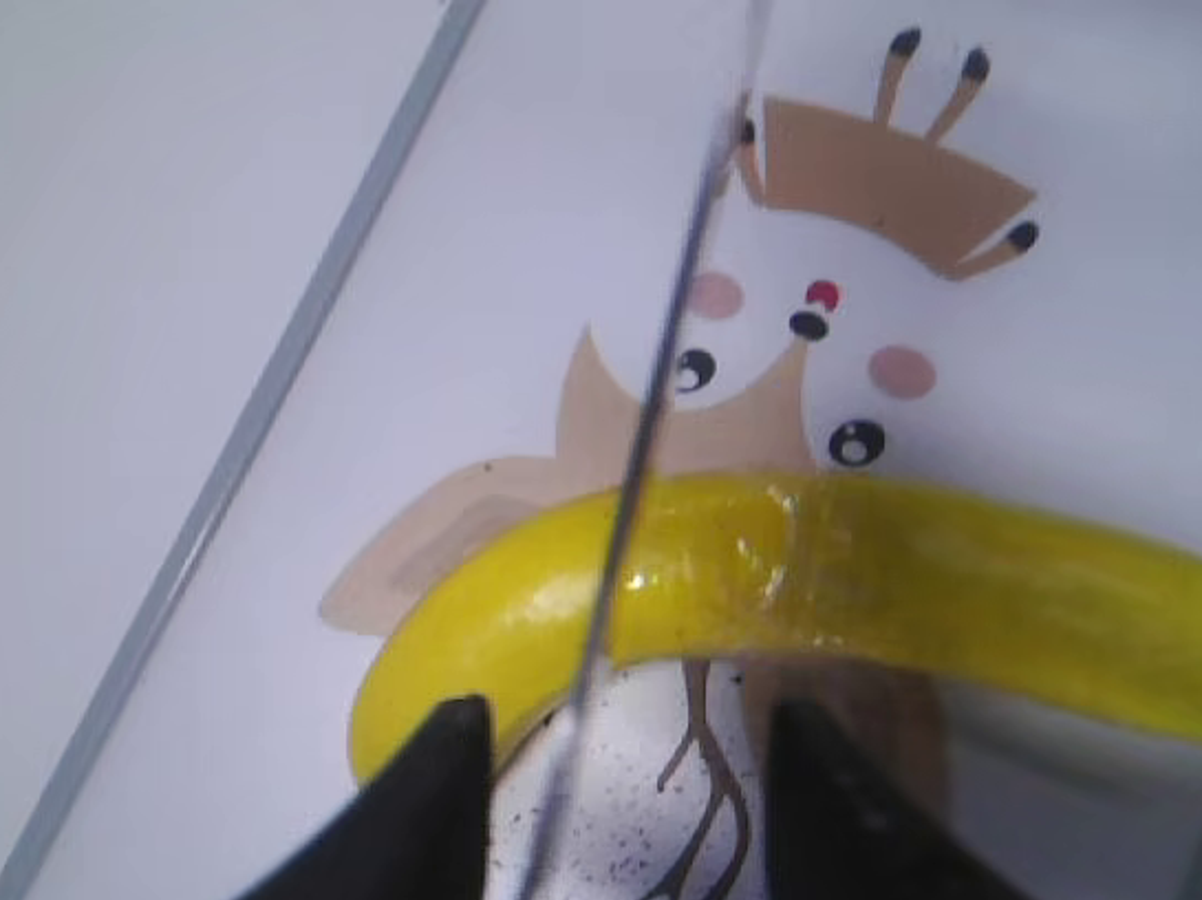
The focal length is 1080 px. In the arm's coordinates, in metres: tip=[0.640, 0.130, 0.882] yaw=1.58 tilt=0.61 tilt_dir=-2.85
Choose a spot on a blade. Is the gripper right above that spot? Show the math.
Blade: pixel (572, 715)
Where the gripper would land: (714, 769)
Offset right in the image: about -0.029 m
Offset up in the image: about 0.010 m
Image right, in the arm's axes = (cos(yaw), sin(yaw)) = (cos(1.58), sin(1.58)) = (-0.009, 1.000)
Image up, in the arm's axes = (-sin(yaw), cos(yaw)) = (-1.000, -0.009)
Move = offset right * image right + offset up * image up = -0.029 * (-0.009, 1.000) + 0.010 * (-1.000, -0.009) = (-0.010, -0.029) m
Target = tip + move = (0.640, 0.130) + (-0.010, -0.029) = (0.630, 0.101) m
Distance to move = sqrt((-0.010)^2 + (-0.029)^2) = 0.031 m
Lined up (within 0.02 m)? 0.031 >= 0.02, so no
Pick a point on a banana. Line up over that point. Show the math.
Banana: pixel (1061, 612)
Where the gripper would land: (714, 769)
Offset right in the image: about 0.060 m
Offset up in the image: about 0.027 m
Image right, in the arm's axes = (cos(yaw), sin(yaw)) = (cos(1.58), sin(1.58)) = (-0.009, 1.000)
Image up, in the arm's axes = (-sin(yaw), cos(yaw)) = (-1.000, -0.009)
Move = offset right * image right + offset up * image up = 0.060 * (-0.009, 1.000) + 0.027 * (-1.000, -0.009) = (-0.028, 0.060) m
Target = tip + move = (0.640, 0.130) + (-0.028, 0.060) = (0.612, 0.190) m
Distance to move = sqrt((-0.028)^2 + 0.060^2) = 0.066 m
Lined up already (within 0.02 m)? 0.066 >= 0.02, so no
